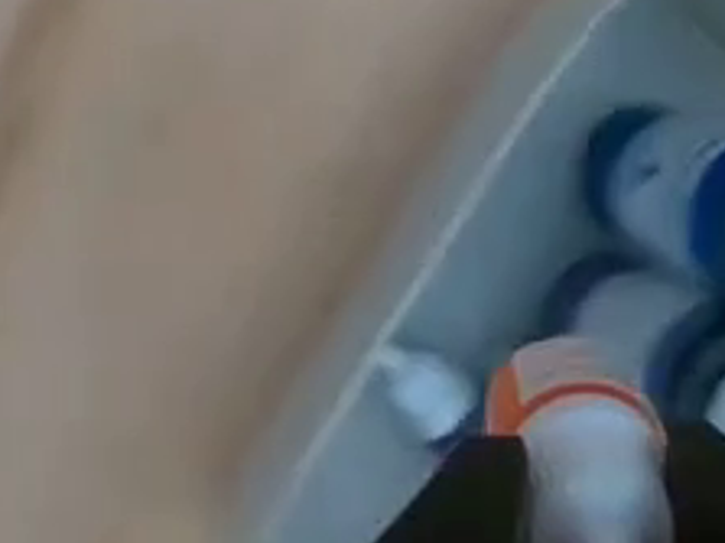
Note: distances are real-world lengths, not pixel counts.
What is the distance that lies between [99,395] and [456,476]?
0.180m

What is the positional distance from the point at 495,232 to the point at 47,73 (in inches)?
4.29

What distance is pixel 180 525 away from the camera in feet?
0.871

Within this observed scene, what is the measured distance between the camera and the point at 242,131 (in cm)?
24.7

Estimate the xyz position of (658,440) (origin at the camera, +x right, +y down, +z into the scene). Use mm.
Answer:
(28, 16, 97)

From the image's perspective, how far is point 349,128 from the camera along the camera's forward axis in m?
0.252

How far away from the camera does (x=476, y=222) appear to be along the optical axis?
26.1 cm

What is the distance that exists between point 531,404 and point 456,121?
0.159 metres

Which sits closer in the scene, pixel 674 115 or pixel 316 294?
pixel 674 115

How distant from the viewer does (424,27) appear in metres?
0.250

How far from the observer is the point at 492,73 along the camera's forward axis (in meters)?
0.251

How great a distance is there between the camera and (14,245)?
24.4cm

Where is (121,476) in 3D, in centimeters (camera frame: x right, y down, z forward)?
(-5.6, 4.9, 26.0)

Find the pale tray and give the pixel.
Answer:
(479, 238)

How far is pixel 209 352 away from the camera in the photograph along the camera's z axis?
25.7cm

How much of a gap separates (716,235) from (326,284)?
3.96 inches
